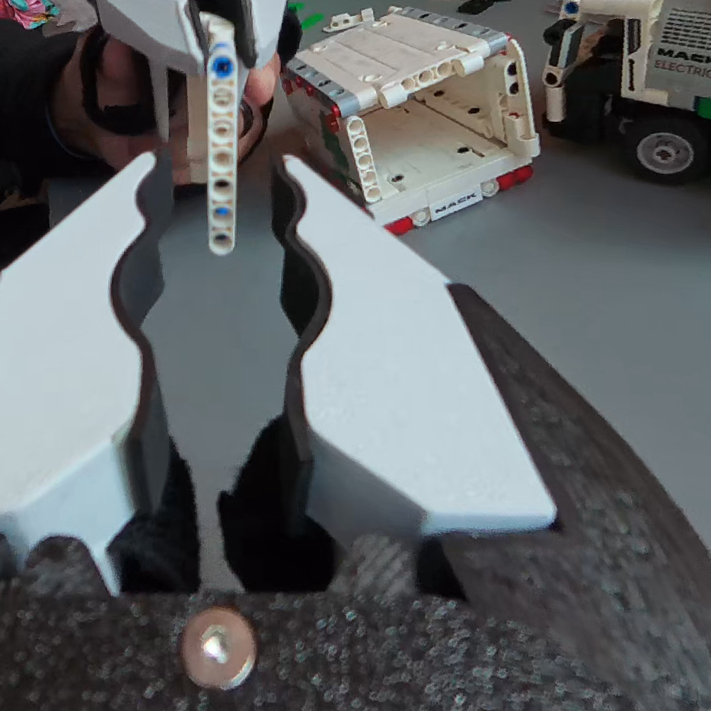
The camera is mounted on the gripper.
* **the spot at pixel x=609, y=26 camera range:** 24.7 cm.
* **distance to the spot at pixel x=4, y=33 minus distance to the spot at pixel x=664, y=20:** 11.1 cm.
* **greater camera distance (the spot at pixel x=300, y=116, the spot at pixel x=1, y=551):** The spot at pixel x=300, y=116.
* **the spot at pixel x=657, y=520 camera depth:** 7.5 cm.
